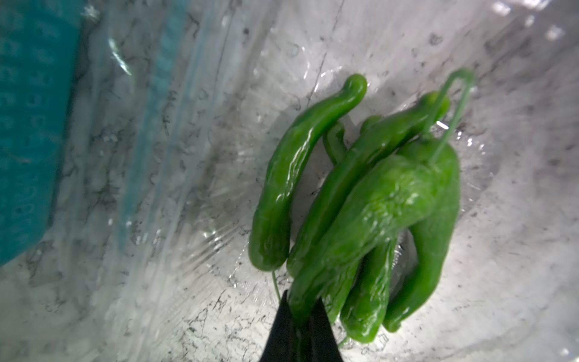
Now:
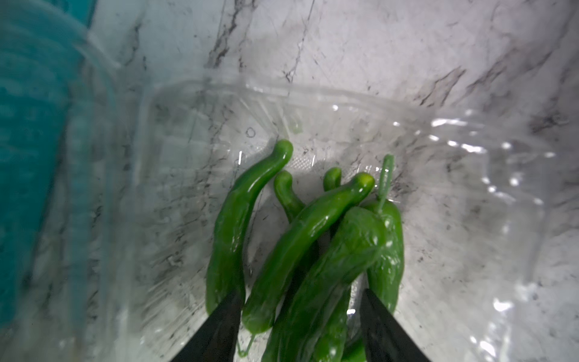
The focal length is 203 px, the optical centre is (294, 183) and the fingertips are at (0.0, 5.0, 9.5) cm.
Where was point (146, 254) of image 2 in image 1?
[175, 185]
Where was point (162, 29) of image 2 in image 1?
out of view
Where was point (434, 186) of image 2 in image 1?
[507, 128]
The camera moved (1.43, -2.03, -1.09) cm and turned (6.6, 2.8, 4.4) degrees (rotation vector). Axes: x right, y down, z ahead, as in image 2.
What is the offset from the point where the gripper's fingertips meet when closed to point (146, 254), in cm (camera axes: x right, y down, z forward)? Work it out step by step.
Match in image 1: (175, 185)
Lens distortion: small, but non-square pixels can throw off triangulation
Depth ≈ 12.3 cm
Right of the camera ≈ -9.0 cm
Down from the camera ≈ 4.0 cm
Offset = (right, down, depth) - fingertips = (-9.0, 4.0, 12.3) - (0.0, 5.0, 9.5) = (-9.0, -1.0, 2.8) cm
Between the fingers? no
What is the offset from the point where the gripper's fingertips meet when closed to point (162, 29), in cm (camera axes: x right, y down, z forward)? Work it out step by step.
Match in image 1: out of view, so can't triangulate
Depth ≈ 10.5 cm
Right of the camera ≈ -6.9 cm
Down from the camera ≈ -7.5 cm
Offset = (right, down, depth) - fingertips = (-6.9, -7.5, 10.5) - (0.0, 5.0, 9.5) = (-6.9, -12.5, 1.0) cm
Between the fingers? no
